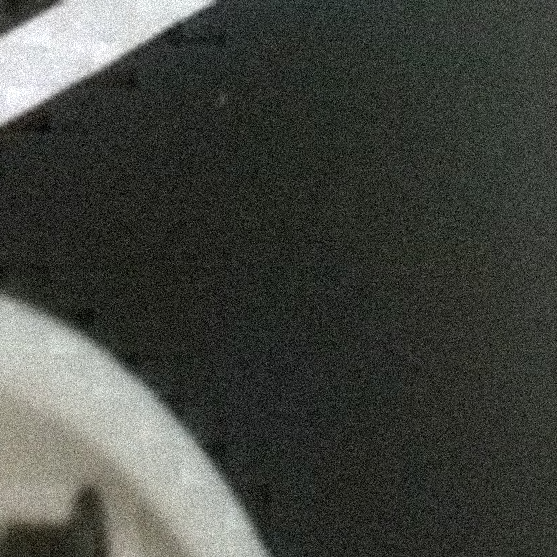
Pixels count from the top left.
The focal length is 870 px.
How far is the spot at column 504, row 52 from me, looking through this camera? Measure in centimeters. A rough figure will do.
19
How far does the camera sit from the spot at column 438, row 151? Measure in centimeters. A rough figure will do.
18
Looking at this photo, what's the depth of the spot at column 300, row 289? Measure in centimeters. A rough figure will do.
18
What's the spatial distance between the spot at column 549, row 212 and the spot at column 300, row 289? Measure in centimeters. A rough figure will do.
5
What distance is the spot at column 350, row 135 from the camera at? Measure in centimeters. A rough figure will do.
18
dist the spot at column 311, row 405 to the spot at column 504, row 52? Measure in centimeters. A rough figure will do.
6
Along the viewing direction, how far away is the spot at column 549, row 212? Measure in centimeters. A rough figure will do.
18
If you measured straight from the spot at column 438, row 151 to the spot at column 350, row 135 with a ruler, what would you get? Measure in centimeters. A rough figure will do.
2
